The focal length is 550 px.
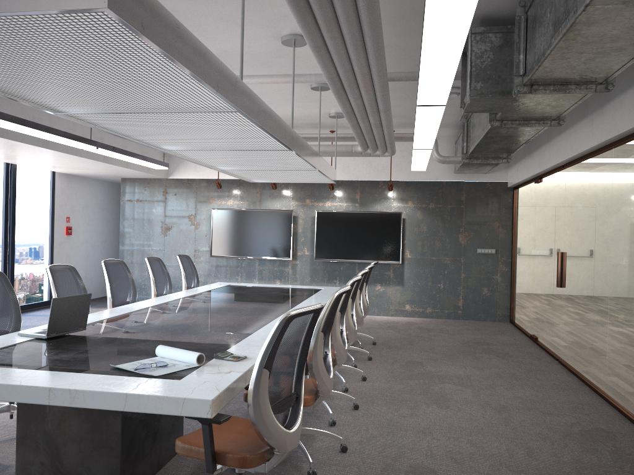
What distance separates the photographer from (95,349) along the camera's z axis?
3442 millimetres

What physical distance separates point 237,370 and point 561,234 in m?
5.26

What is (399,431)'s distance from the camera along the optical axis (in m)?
4.24

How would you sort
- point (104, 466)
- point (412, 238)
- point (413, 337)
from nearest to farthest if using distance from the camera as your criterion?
point (104, 466), point (413, 337), point (412, 238)

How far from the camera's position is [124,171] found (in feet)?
32.3

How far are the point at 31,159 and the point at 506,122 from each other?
272 inches

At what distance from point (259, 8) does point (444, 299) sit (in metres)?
6.93

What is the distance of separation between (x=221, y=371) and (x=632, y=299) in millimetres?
3640

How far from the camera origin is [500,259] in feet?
32.6

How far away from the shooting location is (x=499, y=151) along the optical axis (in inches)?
289

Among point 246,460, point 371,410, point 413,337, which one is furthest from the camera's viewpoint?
point 413,337

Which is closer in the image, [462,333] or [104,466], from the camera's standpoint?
[104,466]

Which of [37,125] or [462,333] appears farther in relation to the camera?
[462,333]

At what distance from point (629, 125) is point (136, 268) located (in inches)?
360

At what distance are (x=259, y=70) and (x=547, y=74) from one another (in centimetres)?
338

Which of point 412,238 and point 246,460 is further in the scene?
point 412,238

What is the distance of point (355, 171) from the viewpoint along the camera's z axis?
33.9 ft

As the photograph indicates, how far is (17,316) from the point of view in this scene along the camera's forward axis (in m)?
4.37

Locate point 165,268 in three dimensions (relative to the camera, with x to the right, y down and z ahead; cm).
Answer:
(-197, 40, 714)

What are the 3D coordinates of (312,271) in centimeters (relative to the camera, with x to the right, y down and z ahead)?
(-8, 66, 1047)

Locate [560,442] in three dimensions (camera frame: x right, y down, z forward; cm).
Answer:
(181, 153, 409)

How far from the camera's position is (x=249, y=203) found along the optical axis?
10.7 metres

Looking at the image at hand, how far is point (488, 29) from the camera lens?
4541mm
